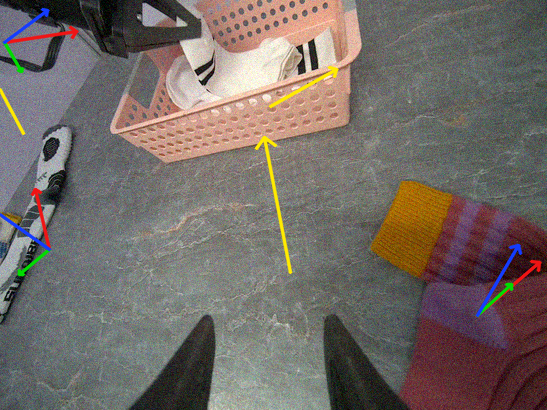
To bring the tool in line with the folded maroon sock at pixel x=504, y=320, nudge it right.
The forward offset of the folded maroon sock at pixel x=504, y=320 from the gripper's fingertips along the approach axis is 3.7 centimeters.
